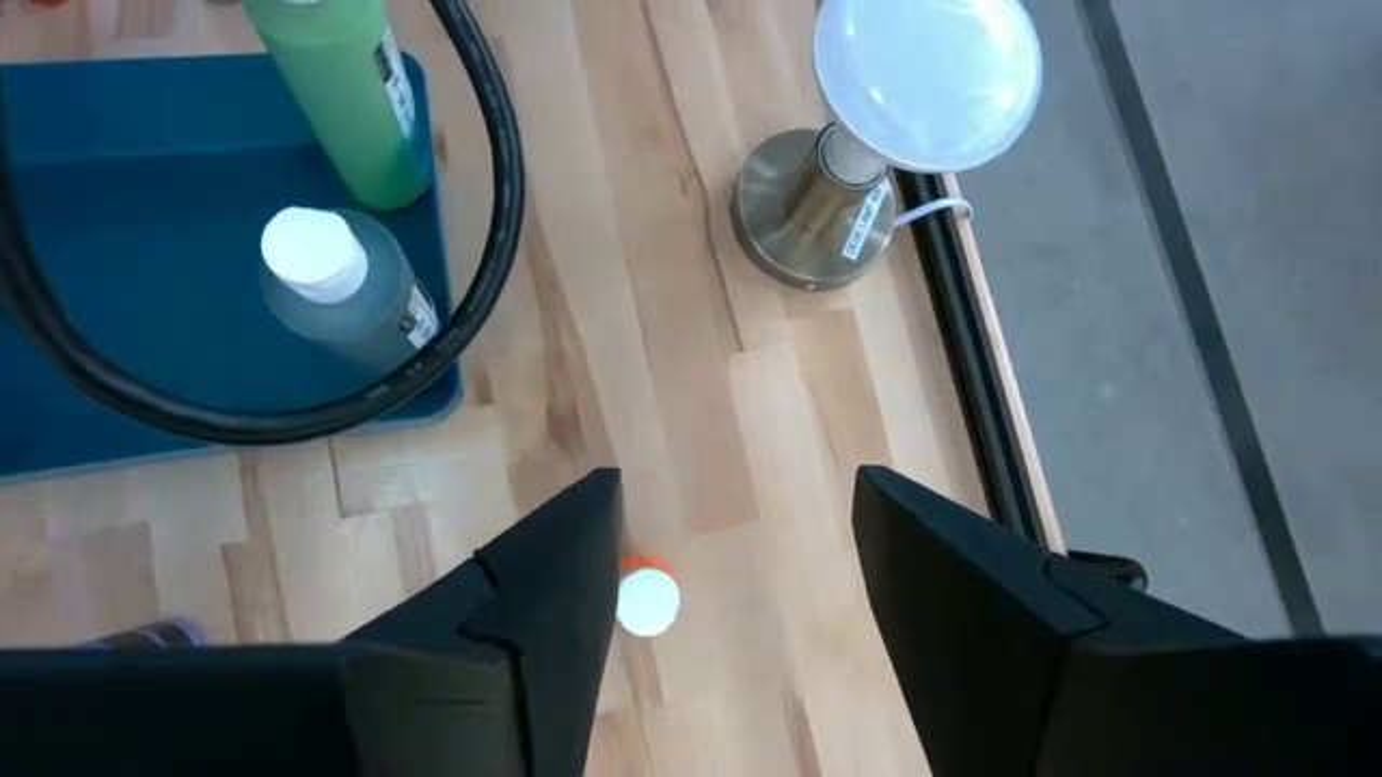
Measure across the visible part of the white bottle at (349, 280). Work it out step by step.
Physical span ≈ 4.8 cm
Opposite edges: (295, 334), (392, 238)
Span in the image = √((392 - 295)² + (334 - 238)²) = 136 px
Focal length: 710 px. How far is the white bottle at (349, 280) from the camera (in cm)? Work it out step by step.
Depth = focal length · physical span / span in the image = 710 · 4.8 / 136 = 25.1 cm
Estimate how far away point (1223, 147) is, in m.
1.629
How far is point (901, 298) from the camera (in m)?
0.440
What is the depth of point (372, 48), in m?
0.277
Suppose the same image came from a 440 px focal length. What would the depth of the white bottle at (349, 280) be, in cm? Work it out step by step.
Depth = focal length · physical span / span in the image = 440 · 4.8 / 136 = 15.5 cm
